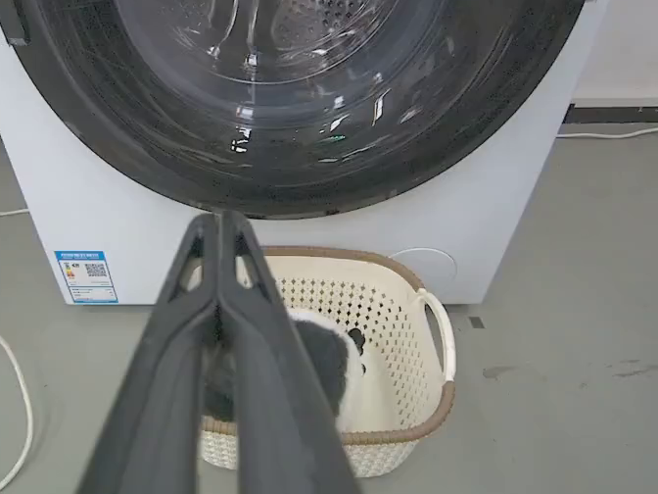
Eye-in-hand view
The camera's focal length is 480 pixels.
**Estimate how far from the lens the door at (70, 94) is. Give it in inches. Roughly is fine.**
Estimated at 16 in.

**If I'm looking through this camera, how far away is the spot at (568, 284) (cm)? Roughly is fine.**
Somewhere near 84 cm.

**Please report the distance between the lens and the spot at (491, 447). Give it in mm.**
Looks like 630 mm.

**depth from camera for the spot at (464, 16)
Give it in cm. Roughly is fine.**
It's roughly 43 cm from the lens.

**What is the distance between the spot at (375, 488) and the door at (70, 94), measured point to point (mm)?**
They're about 531 mm apart.

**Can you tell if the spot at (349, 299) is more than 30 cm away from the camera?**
Yes

